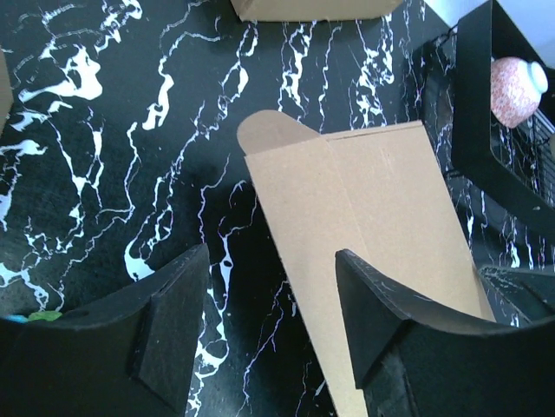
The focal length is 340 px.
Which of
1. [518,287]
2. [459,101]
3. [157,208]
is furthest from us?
[459,101]

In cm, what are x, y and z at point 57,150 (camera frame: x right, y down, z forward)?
(-14.2, -3.9, 21.4)

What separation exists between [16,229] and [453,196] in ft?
1.556

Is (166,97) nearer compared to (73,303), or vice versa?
(73,303)

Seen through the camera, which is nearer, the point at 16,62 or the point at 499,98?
the point at 16,62

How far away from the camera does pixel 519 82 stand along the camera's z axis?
505 mm

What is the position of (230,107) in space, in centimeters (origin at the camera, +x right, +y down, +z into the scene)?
(-4.2, -9.0, 29.3)

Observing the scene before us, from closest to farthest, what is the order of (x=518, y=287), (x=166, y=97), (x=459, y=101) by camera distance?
1. (x=166, y=97)
2. (x=518, y=287)
3. (x=459, y=101)

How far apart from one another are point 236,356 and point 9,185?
0.605 feet

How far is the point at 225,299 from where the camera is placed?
0.255 metres

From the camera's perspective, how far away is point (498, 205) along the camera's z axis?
0.530m

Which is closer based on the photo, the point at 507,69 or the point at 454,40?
the point at 507,69

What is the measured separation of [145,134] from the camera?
0.812 ft

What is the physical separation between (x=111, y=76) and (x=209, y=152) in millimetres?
88

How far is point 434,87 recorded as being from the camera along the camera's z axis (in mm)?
498

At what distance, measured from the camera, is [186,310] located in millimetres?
108

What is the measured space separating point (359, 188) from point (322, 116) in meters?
0.120

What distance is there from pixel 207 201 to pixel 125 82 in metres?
0.106

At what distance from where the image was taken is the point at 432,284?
0.294 m

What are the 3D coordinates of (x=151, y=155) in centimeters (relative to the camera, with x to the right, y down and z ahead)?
(-9.3, -4.1, 24.7)

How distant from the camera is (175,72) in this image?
0.271 metres

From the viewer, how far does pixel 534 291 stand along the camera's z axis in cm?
30.1

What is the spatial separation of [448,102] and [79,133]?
1.637 ft
